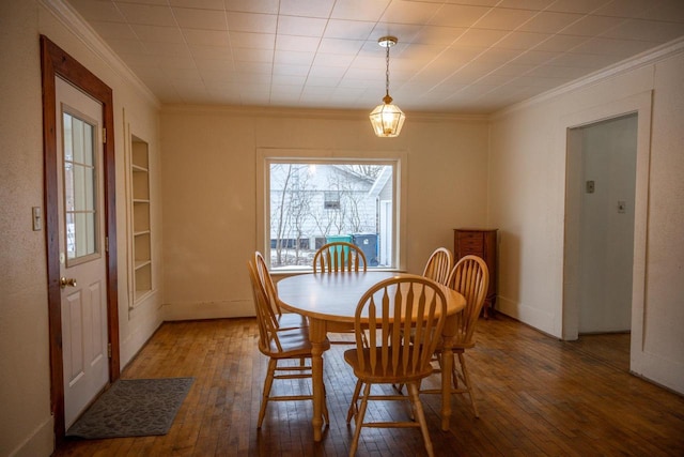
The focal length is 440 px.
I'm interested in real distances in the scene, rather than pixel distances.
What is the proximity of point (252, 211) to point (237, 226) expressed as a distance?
9.3 inches

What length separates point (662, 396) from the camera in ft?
9.52

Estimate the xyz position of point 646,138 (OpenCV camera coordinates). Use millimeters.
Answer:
(2195, -648, 3162)

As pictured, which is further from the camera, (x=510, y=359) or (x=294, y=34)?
(x=510, y=359)

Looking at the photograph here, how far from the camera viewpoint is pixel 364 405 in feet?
7.13

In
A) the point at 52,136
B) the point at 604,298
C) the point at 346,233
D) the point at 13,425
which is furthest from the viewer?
the point at 346,233

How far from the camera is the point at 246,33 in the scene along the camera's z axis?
2.78 metres

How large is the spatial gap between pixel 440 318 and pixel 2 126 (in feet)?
7.02

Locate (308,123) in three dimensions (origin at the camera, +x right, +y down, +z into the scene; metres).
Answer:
(-0.38, -1.20, 5.00)

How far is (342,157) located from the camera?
509 centimetres

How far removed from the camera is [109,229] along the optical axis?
309 centimetres

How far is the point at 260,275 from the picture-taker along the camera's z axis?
2842 mm

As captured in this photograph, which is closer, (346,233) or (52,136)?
(52,136)

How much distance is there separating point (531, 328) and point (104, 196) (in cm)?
408

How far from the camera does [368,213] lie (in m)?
5.37

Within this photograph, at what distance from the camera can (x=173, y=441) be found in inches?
93.1

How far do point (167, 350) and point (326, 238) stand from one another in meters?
2.18

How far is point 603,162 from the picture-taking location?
4148mm

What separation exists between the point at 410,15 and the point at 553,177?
244 centimetres

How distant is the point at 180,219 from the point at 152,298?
0.92 meters

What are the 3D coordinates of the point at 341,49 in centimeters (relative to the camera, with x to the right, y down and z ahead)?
(0, -125, 308)

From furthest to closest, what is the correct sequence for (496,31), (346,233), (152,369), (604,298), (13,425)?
1. (346,233)
2. (604,298)
3. (152,369)
4. (496,31)
5. (13,425)

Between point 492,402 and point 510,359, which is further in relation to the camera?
point 510,359
